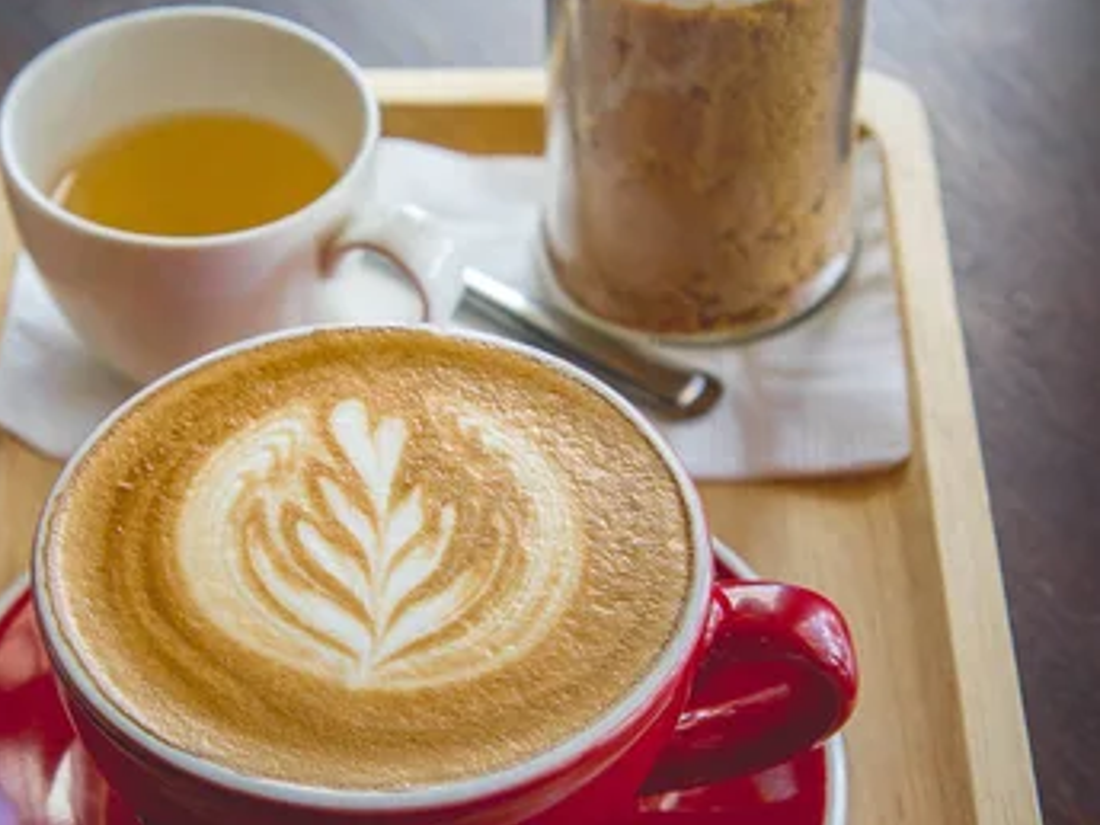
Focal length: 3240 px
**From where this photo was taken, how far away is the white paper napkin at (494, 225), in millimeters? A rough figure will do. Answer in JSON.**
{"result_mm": 702}

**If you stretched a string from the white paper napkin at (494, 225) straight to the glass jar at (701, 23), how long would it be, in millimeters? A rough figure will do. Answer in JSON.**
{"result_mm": 95}

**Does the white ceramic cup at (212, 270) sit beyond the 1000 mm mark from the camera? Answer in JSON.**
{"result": false}

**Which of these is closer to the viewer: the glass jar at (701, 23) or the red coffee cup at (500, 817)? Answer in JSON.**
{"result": "red coffee cup"}

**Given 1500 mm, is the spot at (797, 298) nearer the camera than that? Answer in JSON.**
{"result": true}

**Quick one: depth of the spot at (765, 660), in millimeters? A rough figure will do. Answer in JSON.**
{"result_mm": 528}

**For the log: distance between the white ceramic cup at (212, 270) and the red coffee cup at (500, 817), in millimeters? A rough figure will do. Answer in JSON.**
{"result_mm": 162}

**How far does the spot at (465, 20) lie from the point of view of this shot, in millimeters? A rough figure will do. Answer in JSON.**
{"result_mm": 772}

